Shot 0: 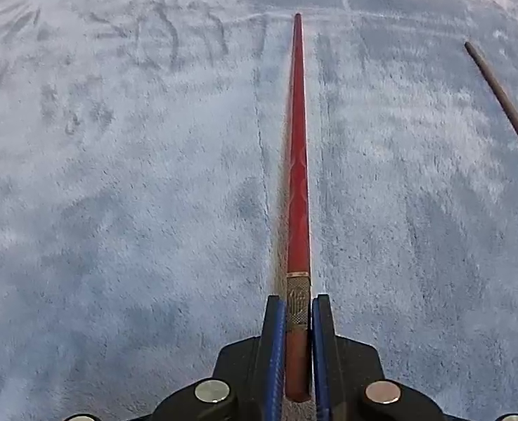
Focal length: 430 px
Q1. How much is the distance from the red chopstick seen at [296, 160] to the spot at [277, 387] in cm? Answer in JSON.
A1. {"estimate_cm": 13.1}

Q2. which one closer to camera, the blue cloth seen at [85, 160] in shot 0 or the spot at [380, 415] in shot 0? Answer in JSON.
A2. {"estimate": "spot at [380, 415] in shot 0"}

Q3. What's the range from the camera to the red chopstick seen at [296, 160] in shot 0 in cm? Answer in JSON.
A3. {"estimate_cm": 19.8}

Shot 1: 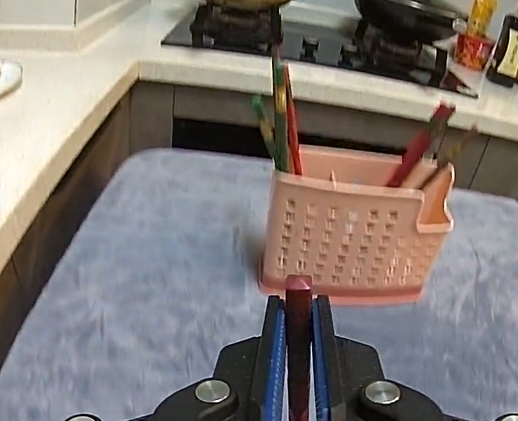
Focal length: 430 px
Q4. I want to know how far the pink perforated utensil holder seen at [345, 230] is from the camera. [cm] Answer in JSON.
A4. {"estimate_cm": 39.3}

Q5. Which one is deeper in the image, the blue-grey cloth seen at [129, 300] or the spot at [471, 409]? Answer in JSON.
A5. {"estimate": "blue-grey cloth seen at [129, 300]"}

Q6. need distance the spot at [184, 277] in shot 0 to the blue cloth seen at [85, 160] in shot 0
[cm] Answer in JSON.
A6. {"estimate_cm": 8.0}

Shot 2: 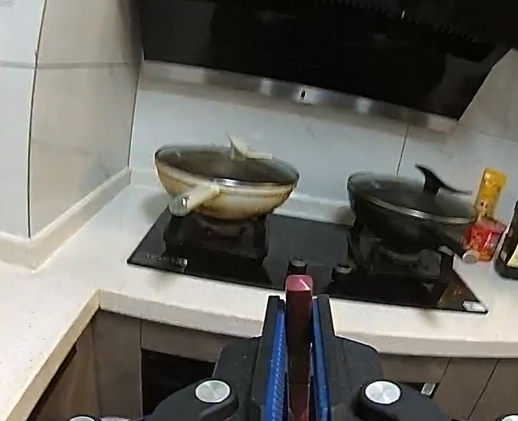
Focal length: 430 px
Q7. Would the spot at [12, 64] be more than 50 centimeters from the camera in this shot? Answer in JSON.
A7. {"estimate": true}

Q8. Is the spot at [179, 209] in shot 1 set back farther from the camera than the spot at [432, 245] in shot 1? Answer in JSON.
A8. {"estimate": true}

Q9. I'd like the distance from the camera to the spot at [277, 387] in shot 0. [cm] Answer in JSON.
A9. {"estimate_cm": 8.2}

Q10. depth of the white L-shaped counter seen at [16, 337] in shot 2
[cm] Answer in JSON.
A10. {"estimate_cm": 53.3}

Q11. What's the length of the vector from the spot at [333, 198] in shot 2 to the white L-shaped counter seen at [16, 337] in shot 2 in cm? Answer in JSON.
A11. {"estimate_cm": 95.1}

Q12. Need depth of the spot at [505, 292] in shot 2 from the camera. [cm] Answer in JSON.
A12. {"estimate_cm": 93.6}

